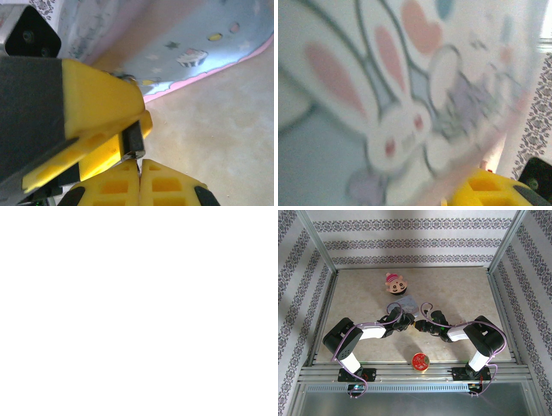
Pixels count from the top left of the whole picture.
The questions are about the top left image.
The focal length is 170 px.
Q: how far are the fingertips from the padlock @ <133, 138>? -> I estimate 2.3 cm.
